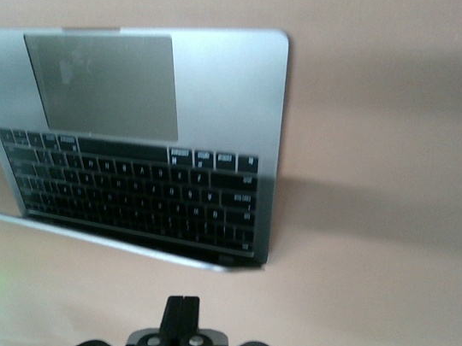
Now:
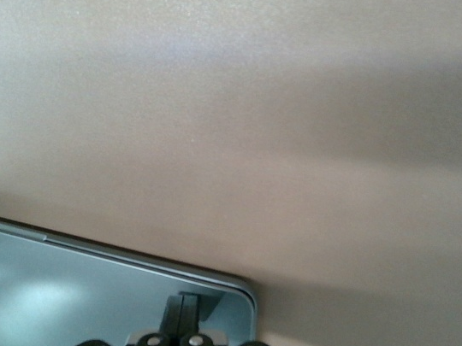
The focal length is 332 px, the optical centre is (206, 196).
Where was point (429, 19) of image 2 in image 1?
out of view
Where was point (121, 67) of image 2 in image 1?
out of view
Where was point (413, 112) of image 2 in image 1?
out of view
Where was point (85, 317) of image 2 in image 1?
[151, 98]
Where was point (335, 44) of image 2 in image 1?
out of view
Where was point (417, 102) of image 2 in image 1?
out of view
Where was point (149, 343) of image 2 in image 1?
on the gripper
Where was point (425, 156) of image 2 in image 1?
out of view
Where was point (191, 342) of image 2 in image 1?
on the gripper
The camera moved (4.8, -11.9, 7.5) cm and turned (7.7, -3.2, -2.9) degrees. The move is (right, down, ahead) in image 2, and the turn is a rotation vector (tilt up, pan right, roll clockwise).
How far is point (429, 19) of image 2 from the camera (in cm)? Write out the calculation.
Match in image 1: out of view, so can't triangulate
Depth ≈ 9.6 cm
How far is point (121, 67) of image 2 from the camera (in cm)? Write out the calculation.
Match in image 1: out of view, so can't triangulate
Depth ≈ 14.0 cm
